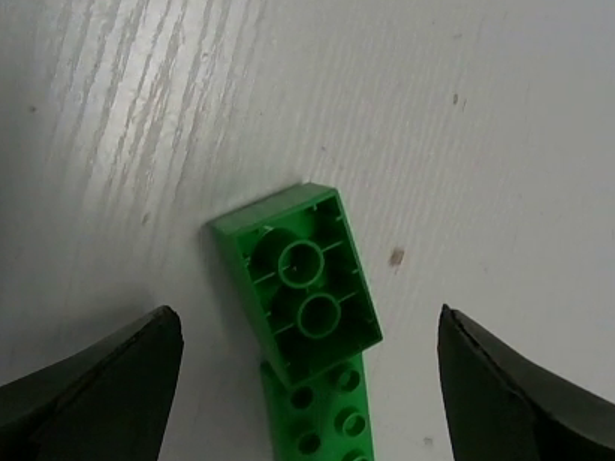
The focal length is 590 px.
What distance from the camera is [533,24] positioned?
0.655 feet

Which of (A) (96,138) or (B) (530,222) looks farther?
(B) (530,222)

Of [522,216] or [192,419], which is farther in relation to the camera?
[522,216]

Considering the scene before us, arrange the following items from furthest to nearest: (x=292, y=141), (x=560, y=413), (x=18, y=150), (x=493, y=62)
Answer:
(x=493, y=62), (x=292, y=141), (x=18, y=150), (x=560, y=413)

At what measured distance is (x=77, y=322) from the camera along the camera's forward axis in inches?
6.15

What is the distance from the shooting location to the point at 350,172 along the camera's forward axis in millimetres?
181

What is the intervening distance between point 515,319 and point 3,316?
172mm

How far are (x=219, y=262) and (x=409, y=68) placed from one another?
0.084m

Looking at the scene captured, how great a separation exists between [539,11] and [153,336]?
0.545ft

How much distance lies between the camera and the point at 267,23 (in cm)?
16.3

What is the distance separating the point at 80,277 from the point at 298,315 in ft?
0.190

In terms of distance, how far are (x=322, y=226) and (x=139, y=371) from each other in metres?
0.064

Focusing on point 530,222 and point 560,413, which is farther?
point 530,222

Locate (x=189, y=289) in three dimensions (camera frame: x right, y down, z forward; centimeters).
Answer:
(-3.3, 1.7, 16.7)

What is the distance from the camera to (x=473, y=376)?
110mm

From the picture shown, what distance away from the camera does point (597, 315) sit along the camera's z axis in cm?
23.8

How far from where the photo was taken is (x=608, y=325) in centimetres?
24.2

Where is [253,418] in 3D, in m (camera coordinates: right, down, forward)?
(-0.017, 0.059, 0.182)

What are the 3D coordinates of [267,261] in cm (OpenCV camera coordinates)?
(-1.0, 0.8, 15.5)

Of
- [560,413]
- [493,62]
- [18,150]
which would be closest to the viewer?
[560,413]

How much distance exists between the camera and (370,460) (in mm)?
186

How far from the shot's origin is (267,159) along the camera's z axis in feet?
0.557

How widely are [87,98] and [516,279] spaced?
0.158m
